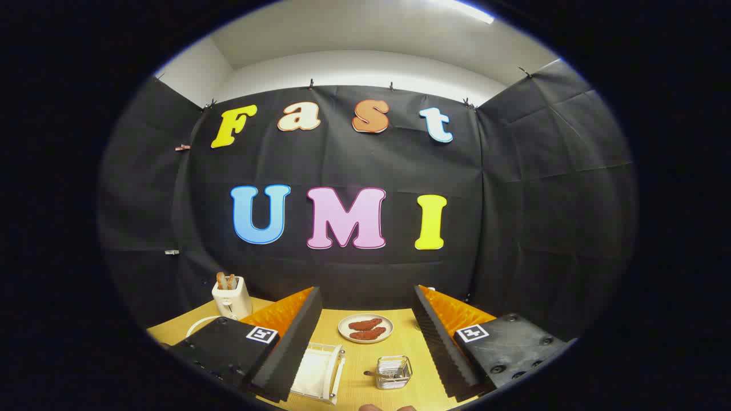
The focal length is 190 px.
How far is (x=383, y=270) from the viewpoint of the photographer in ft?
2.677

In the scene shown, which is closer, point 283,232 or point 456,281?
point 283,232

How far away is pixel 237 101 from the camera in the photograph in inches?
29.62

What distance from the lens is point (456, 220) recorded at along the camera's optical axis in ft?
2.925

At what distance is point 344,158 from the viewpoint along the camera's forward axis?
2.688 ft

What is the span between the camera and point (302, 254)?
769mm

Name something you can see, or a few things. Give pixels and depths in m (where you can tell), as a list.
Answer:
- rack [318, 372]
- spoon [371, 373]
- small dish [365, 328]: 0.544 m
- basket [394, 371]
- table [400, 347]: 0.441 m
- white toaster [231, 299]: 0.442 m

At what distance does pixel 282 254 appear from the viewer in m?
0.756

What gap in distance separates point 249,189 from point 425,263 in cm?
94.1

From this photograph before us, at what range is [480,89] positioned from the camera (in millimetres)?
1021

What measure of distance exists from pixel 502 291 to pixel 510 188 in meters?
0.623

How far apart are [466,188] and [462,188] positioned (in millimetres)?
28

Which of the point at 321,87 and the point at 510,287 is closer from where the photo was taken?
the point at 510,287

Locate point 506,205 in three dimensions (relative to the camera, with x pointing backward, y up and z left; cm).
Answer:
(-78.5, 4.7, -71.0)

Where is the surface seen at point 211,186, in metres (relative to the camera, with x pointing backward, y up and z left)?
(-0.719, 0.163, 0.846)

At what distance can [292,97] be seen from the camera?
804 mm

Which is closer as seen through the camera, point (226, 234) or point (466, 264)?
point (226, 234)

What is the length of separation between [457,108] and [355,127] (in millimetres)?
714
